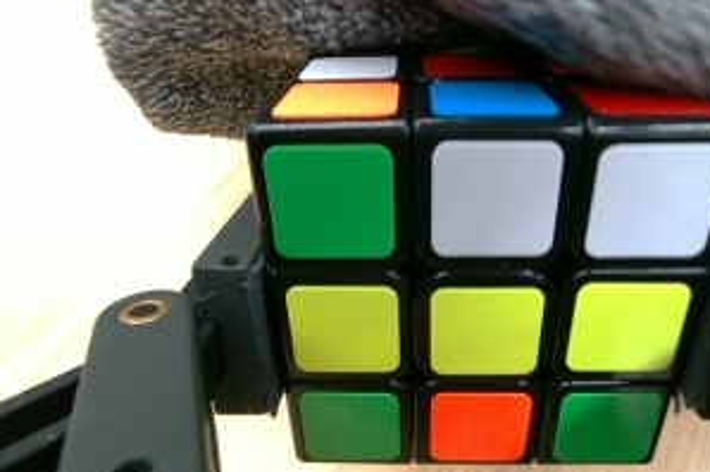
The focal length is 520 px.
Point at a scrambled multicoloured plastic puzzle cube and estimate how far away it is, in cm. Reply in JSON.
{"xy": [491, 194], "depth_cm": 6.8}
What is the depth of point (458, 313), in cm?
7.6
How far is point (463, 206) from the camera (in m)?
0.069
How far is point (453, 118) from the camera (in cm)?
6.5
